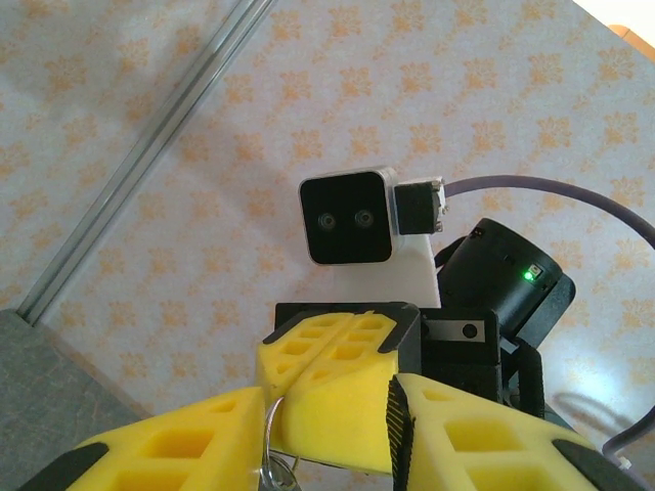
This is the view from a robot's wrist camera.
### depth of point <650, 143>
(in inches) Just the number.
23.2

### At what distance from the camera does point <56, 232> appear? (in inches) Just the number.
25.0

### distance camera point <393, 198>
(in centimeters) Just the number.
17.8

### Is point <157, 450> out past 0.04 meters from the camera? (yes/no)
yes

